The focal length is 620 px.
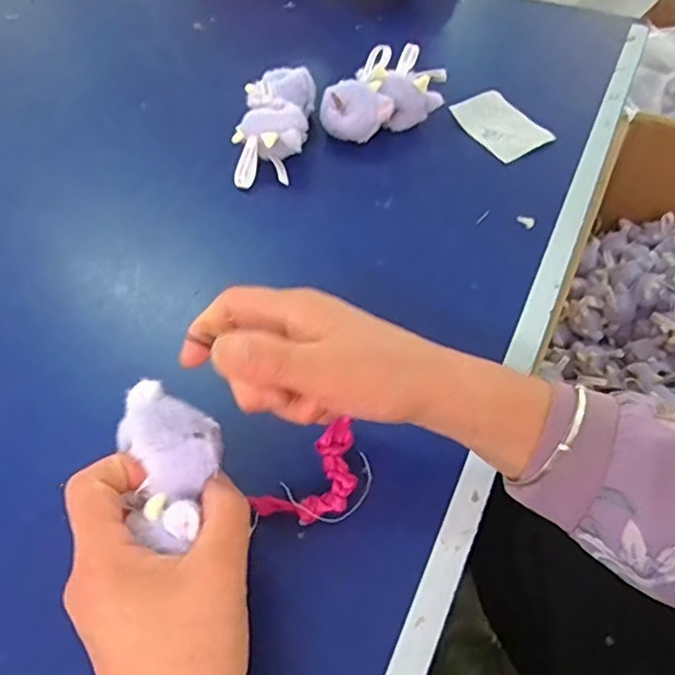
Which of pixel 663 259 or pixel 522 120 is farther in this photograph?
pixel 663 259

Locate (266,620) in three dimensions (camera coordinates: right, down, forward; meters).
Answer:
(-0.038, 0.152, 0.335)

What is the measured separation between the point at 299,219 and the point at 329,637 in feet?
1.044

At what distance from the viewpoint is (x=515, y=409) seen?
323mm

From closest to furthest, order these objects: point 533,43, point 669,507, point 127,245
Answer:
1. point 669,507
2. point 127,245
3. point 533,43

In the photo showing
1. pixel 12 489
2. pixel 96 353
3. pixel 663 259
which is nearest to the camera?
pixel 12 489

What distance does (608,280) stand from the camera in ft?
3.345

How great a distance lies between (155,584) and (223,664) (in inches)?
1.73

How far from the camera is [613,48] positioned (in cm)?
65.1

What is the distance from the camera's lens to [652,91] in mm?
1166

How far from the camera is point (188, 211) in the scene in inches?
20.74

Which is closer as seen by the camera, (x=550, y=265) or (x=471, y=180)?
(x=550, y=265)

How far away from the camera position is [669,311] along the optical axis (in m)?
0.967

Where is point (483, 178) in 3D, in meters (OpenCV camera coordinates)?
(0.126, -0.137, 0.537)

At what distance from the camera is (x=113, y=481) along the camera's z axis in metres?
0.290

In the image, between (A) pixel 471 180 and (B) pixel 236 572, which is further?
(A) pixel 471 180

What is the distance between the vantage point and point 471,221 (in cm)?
50.8

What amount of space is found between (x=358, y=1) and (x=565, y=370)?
2.066ft

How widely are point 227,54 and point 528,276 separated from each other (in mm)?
415

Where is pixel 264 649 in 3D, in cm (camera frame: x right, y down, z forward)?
(-3.8, 16.3, 32.6)

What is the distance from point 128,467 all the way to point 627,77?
60.9 cm

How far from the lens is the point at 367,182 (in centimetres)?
53.1

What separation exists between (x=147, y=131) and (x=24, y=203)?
0.424ft
